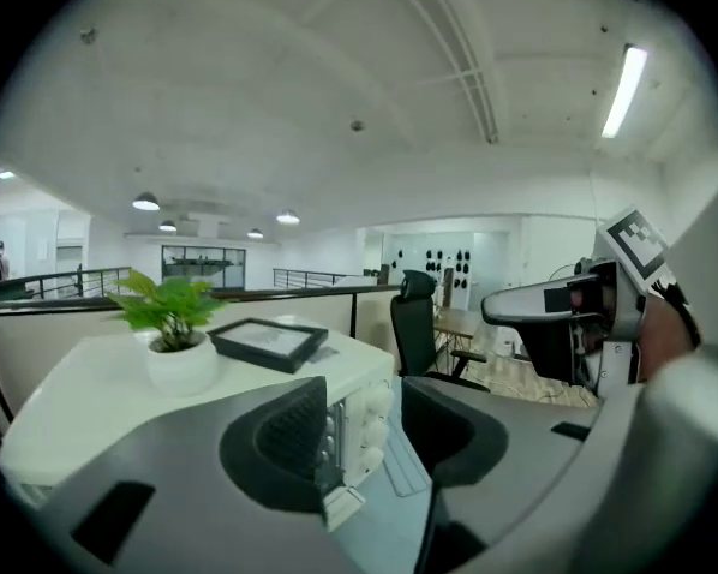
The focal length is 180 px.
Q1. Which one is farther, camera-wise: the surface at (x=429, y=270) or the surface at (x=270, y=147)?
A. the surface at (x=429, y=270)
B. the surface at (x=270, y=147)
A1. A. the surface at (x=429, y=270)

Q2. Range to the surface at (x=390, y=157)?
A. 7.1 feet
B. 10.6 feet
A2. B. 10.6 feet

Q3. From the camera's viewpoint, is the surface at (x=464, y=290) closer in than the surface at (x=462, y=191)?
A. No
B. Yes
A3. A. No

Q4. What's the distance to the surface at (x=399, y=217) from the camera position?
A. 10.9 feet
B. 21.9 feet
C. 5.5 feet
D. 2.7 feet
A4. A. 10.9 feet

